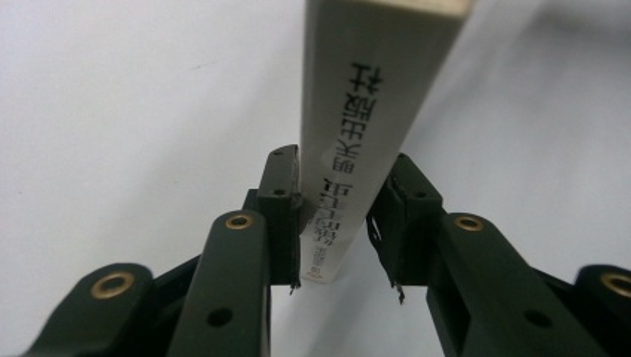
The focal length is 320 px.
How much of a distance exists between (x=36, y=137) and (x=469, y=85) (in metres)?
0.258

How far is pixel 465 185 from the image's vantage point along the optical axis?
16.7 centimetres

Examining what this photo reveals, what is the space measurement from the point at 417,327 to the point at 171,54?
0.217 metres

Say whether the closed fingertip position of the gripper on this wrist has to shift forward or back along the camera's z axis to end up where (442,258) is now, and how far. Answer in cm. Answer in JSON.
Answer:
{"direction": "back", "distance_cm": 3.7}

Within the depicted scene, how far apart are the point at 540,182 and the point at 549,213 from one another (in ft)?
0.058

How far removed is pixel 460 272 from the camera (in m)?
0.063

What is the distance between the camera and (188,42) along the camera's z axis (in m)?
0.221

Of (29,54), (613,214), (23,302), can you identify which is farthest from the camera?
(29,54)

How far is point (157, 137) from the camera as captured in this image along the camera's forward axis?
0.181 m

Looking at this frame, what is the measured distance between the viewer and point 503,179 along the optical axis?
16.9cm

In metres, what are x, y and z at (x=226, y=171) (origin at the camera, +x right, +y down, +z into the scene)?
(-0.047, -0.004, 0.171)

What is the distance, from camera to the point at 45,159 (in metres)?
0.173

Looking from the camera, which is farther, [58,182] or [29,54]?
[29,54]

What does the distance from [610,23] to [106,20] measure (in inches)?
14.44

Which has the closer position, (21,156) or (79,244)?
(79,244)

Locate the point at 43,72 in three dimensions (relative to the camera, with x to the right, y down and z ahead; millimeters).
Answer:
(-175, -69, 206)

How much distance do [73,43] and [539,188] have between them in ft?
0.995

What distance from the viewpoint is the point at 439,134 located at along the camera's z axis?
18.3 cm

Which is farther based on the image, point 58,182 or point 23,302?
point 58,182

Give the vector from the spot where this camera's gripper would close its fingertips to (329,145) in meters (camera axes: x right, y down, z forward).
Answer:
(-0.007, -0.009, -0.046)

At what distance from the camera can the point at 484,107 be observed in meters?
0.194

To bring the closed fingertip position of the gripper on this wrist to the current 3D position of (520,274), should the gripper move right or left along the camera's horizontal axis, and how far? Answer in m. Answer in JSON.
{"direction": "right", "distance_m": 0.028}

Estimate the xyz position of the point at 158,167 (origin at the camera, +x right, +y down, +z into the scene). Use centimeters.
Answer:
(-8.4, -0.6, 17.2)

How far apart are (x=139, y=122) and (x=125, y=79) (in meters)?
0.039

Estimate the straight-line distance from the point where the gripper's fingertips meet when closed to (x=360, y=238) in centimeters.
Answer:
5.0

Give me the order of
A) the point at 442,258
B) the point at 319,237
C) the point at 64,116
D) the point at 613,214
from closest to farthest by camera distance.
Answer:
1. the point at 442,258
2. the point at 319,237
3. the point at 613,214
4. the point at 64,116

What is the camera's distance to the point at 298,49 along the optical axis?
0.715ft
